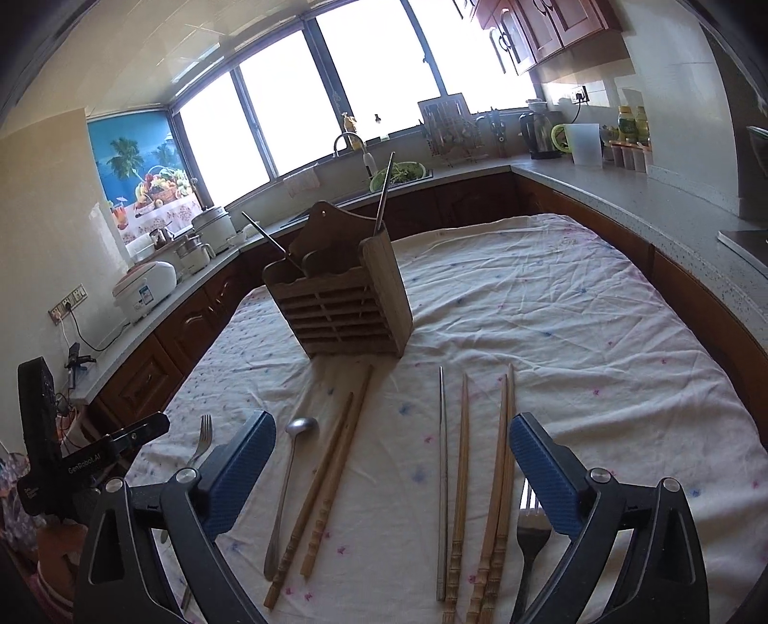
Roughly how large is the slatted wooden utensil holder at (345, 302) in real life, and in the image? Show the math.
Real span ≈ 19.1 cm
Edges: (311, 208), (355, 354)
Apparent span = sqrt((355 - 311)^2 + (354 - 208)^2) = 152 px
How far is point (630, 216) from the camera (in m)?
0.349
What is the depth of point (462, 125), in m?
1.266
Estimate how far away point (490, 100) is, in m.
1.390
